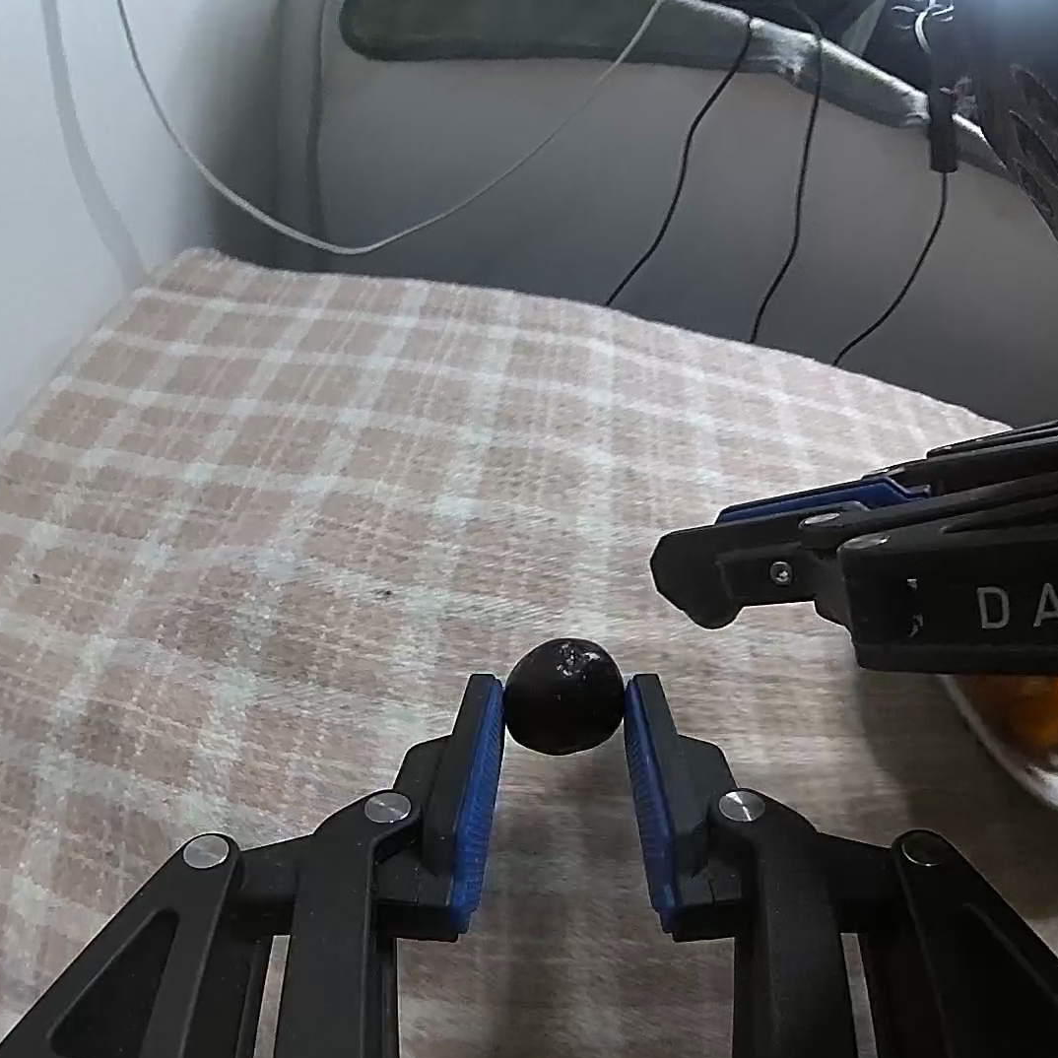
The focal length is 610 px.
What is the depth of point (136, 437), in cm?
18.9
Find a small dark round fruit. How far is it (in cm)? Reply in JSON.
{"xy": [562, 689], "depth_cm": 11.4}
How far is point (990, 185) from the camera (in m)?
0.334
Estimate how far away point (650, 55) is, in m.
0.306
